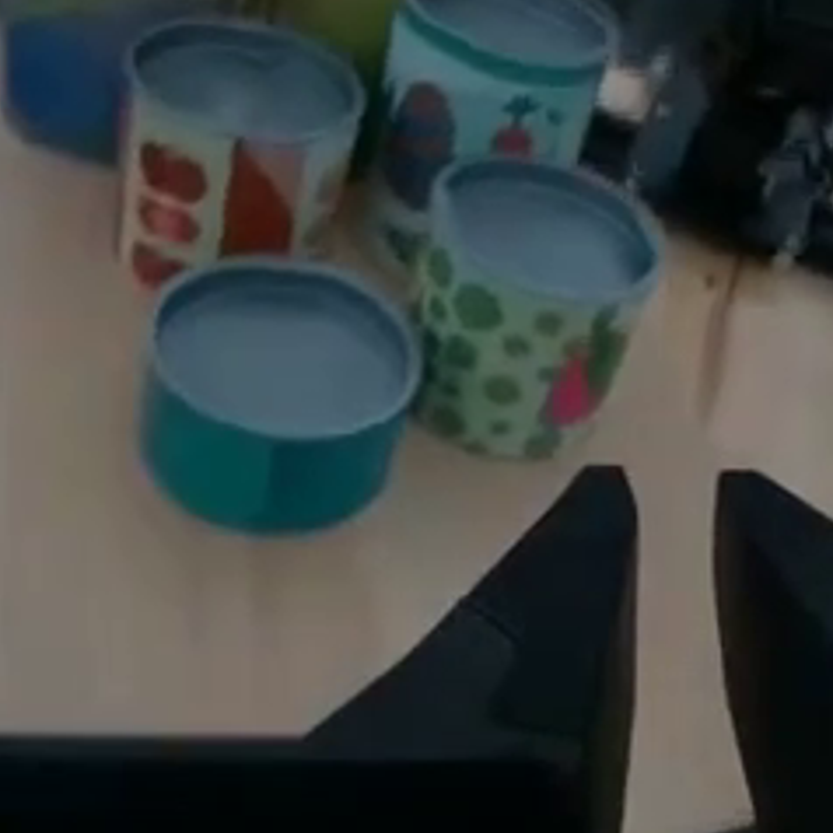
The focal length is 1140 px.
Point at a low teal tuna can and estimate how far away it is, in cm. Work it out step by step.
Pixel: (281, 365)
Edge pixels: (262, 533), (297, 259)
Span in pixels = √((297 - 262)² + (533 - 259)²) = 276 px
Real span ≈ 6.9 cm
Depth = focal length · real span / span in pixels = 1140 · 6.9 / 276 = 28.5 cm
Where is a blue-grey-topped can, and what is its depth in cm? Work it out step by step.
Pixel: (505, 33)
Edge pixels: (384, 99), (584, 132)
Span in pixels = √((584 - 384)² + (132 - 99)²) = 203 px
Real span ≈ 5.7 cm
Depth = focal length · real span / span in pixels = 1140 · 5.7 / 203 = 32.0 cm
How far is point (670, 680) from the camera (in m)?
0.247
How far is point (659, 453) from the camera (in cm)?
30.4
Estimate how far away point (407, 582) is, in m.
0.262
